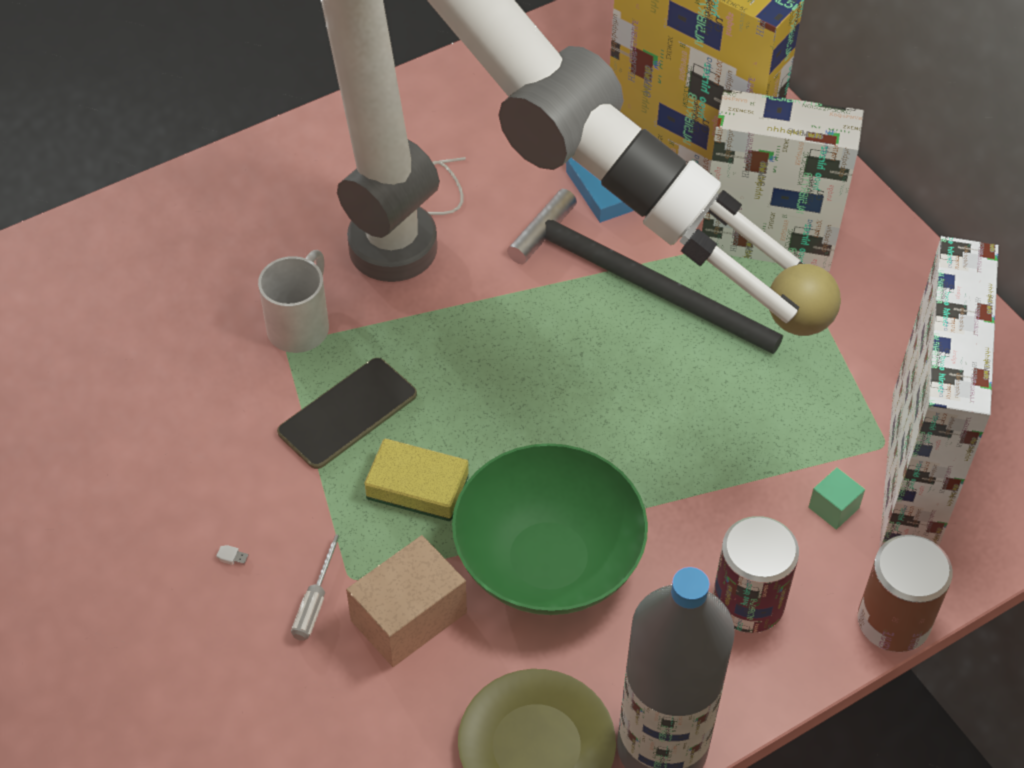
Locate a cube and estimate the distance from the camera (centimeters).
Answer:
(836, 498), 178.7 centimeters

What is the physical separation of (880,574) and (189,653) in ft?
2.237

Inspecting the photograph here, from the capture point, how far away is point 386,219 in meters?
1.911

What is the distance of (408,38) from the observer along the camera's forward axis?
11.324 feet

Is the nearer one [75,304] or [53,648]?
[53,648]

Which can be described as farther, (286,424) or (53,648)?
(286,424)

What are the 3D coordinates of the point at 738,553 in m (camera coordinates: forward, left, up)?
(1.665, -0.218, -0.163)

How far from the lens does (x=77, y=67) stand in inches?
133.78

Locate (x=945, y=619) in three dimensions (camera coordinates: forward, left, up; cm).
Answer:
(174.8, -43.8, -23.8)

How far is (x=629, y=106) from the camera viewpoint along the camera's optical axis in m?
2.065

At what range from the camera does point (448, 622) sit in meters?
1.733

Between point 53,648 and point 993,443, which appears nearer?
point 53,648

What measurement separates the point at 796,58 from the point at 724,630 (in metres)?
0.964

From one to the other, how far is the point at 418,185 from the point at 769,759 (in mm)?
1096

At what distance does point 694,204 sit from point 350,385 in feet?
1.692

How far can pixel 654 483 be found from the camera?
184.3cm

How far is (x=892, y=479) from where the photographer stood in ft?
5.835

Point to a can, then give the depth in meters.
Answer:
(756, 572), 1.652 meters

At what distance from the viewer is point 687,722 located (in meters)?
1.527
